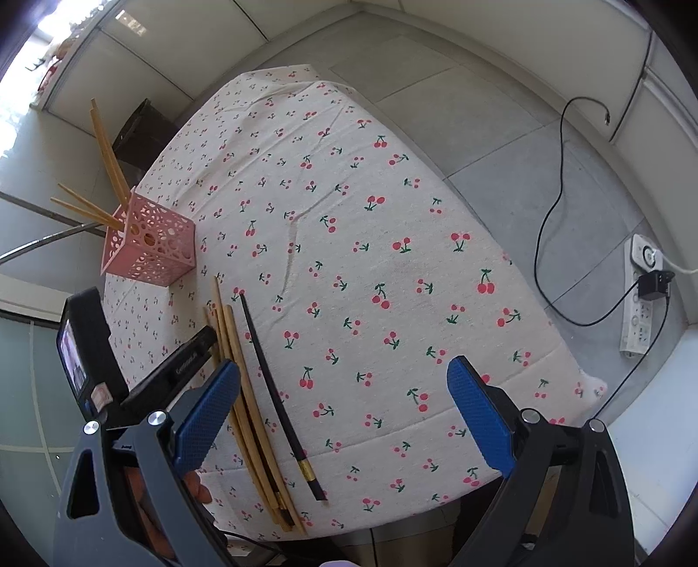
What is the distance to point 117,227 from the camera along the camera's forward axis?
0.226 m

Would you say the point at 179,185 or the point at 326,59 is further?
the point at 326,59

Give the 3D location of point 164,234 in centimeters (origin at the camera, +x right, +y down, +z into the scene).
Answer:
(-20.1, -5.9, 24.7)

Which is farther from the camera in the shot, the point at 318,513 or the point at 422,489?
the point at 318,513

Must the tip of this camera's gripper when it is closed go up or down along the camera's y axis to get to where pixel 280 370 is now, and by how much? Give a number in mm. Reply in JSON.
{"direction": "down", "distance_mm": 33}

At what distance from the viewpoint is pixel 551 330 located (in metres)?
0.143

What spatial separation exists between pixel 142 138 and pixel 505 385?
1.108 metres

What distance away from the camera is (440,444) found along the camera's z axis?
157 mm

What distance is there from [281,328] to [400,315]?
0.100 m

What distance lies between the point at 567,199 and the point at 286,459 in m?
0.595

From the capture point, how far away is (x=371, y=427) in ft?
0.583

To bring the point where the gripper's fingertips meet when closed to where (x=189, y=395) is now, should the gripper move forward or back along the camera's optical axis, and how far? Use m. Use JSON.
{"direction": "back", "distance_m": 0.049}

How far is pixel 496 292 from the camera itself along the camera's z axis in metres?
0.164

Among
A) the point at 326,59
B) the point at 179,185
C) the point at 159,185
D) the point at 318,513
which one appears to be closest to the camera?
the point at 318,513

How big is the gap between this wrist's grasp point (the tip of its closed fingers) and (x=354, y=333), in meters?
0.068

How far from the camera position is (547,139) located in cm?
38.6

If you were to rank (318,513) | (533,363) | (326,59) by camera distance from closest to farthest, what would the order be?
(533,363) < (318,513) < (326,59)

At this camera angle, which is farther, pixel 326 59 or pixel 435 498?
pixel 326 59

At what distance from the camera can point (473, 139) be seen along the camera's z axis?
45.1cm

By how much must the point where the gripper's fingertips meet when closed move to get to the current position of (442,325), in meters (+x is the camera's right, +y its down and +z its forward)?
(0.066, -0.011, 0.045)

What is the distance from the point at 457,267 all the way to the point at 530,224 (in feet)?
1.122

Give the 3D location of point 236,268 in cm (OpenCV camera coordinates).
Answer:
(-10.8, -1.9, 25.4)

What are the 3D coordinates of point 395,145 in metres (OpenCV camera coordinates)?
(0.046, -0.129, 0.215)

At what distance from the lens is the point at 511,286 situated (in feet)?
0.525

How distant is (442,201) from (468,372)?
0.465 ft

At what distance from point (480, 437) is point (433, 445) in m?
0.105

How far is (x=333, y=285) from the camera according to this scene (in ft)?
0.692
